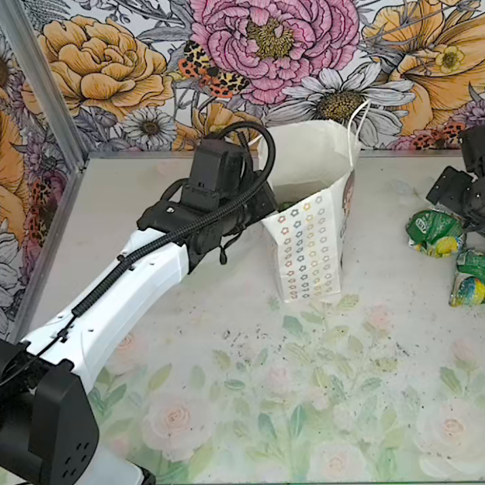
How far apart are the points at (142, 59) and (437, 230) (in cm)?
70.4
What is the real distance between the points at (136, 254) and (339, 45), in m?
0.69
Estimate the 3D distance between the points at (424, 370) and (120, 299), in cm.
59.9
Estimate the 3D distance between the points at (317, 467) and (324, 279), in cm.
30.8
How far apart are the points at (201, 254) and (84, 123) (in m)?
0.75
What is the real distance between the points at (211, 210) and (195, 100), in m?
0.59
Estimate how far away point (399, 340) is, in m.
0.94
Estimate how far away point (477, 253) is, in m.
0.99
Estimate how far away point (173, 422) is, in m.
0.85
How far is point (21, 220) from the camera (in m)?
1.04
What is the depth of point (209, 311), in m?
0.98
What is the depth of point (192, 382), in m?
0.89
